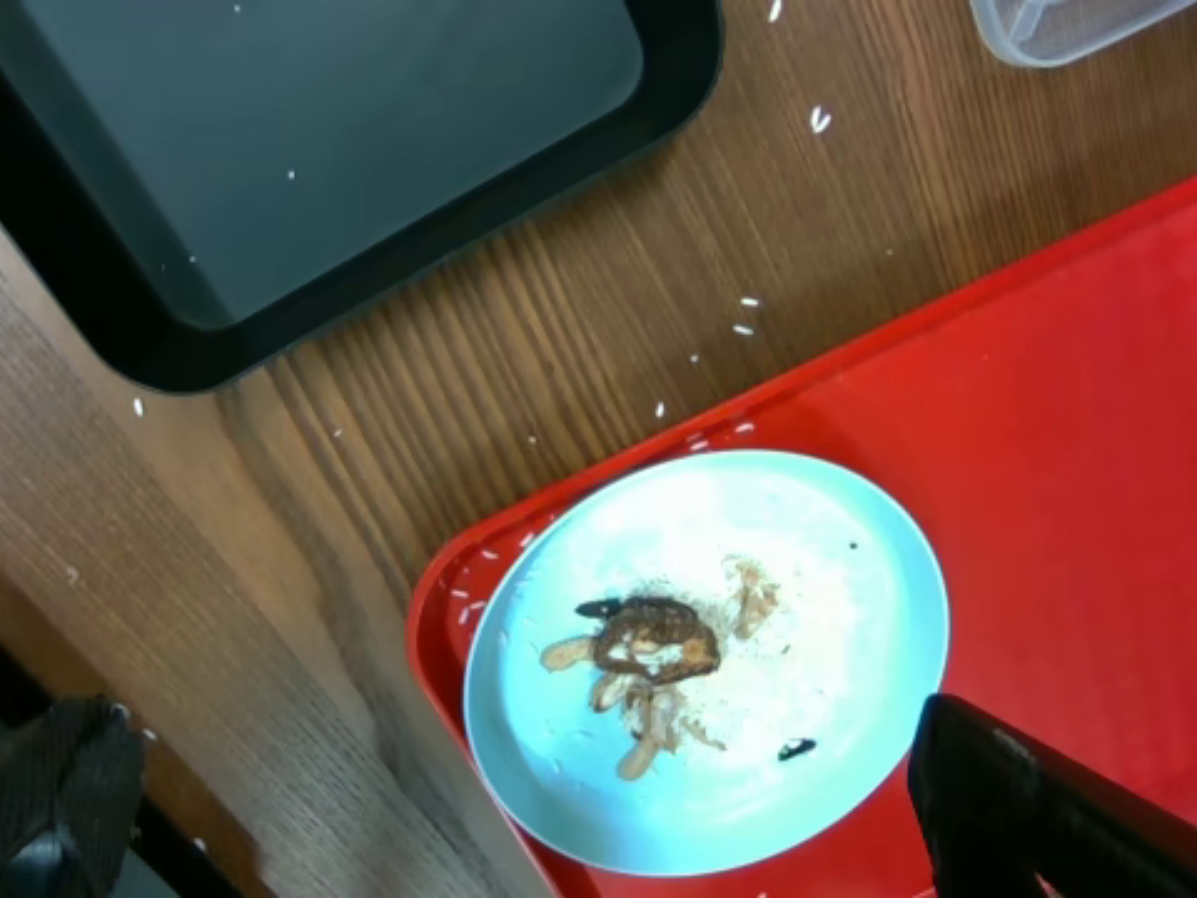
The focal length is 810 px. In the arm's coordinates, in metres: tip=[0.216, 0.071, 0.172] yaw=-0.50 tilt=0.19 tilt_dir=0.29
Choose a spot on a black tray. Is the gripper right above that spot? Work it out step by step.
Black tray: pixel (183, 323)
Where the gripper would land: (448, 374)
Gap right in the image ≈ -0.082 m
Gap up in the image ≈ 0.019 m
Image right, in the arm's axes = (cos(yaw), sin(yaw)) = (cos(-0.50), sin(-0.50)) = (0.878, -0.479)
Image up, in the arm's axes = (-sin(yaw), cos(yaw)) = (0.479, 0.878)
Move = gap right * image right + gap up * image up = -0.082 * (0.878, -0.479) + 0.019 * (0.479, 0.878) = (-0.063, 0.056) m
New position = tip + move = (0.216, 0.071) + (-0.063, 0.056) = (0.153, 0.127) m
Length of the move = sqrt((-0.063)^2 + 0.056^2) = 0.084 m
Lined up (within 0.02 m)? 0.084 >= 0.02, so no
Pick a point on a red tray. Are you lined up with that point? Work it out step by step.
Red tray: pixel (1076, 410)
Where the gripper would land: (448, 374)
Gap right in the image ≈ 0.236 m
Gap up in the image ≈ -0.018 m
Image right, in the arm's axes = (cos(yaw), sin(yaw)) = (cos(-0.50), sin(-0.50)) = (0.878, -0.479)
Image up, in the arm's axes = (-sin(yaw), cos(yaw)) = (0.479, 0.878)
Move = gap right * image right + gap up * image up = 0.236 * (0.878, -0.479) + (-0.018) * (0.479, 0.878) = (0.199, -0.129) m
New position = tip + move = (0.216, 0.071) + (0.199, -0.129) = (0.415, -0.058) m
Length of the move = sqrt(0.199^2 + (-0.129)^2) = 0.237 m
Lined up (within 0.02 m)? 0.237 >= 0.02, so no
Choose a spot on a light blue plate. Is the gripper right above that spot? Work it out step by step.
Light blue plate: pixel (692, 821)
Where the gripper would land: (448, 374)
Gap right in the image ≈ 0.097 m
Gap up in the image ≈ -0.190 m
Image right, in the arm's axes = (cos(yaw), sin(yaw)) = (cos(-0.50), sin(-0.50)) = (0.878, -0.479)
Image up, in the arm's axes = (-sin(yaw), cos(yaw)) = (0.479, 0.878)
Move = gap right * image right + gap up * image up = 0.097 * (0.878, -0.479) + (-0.190) * (0.479, 0.878) = (-0.006, -0.213) m
New position = tip + move = (0.216, 0.071) + (-0.006, -0.213) = (0.210, -0.142) m
Length of the move = sqrt((-0.006)^2 + (-0.213)^2) = 0.213 m
Lined up (within 0.02 m)? 0.213 >= 0.02, so no
